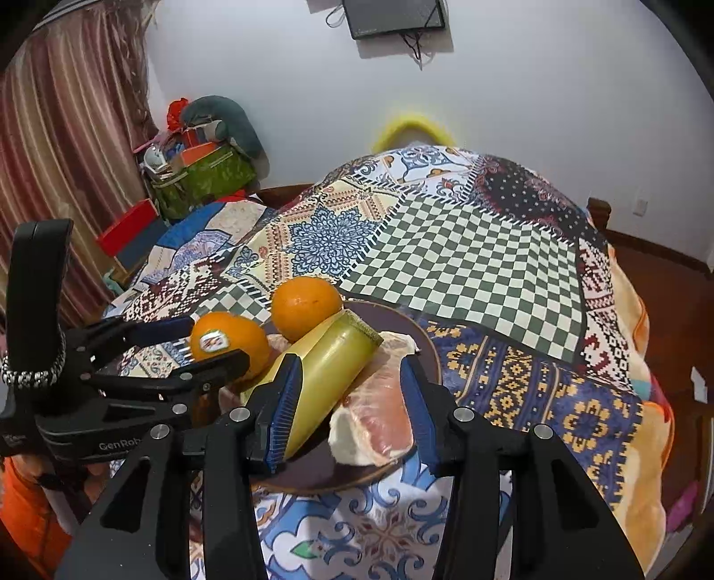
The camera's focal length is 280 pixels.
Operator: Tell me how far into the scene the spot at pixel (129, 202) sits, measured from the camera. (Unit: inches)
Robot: About 48.7 in.
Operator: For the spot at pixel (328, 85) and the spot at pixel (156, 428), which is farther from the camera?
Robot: The spot at pixel (328, 85).
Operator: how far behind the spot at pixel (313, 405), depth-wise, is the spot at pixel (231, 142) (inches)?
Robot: About 45.4 in.
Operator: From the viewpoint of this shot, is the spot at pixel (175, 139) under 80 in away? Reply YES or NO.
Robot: YES.
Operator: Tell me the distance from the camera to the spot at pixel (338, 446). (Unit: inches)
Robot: About 6.0 in.
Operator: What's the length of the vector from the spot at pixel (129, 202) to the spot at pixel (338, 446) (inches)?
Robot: About 73.2 in.
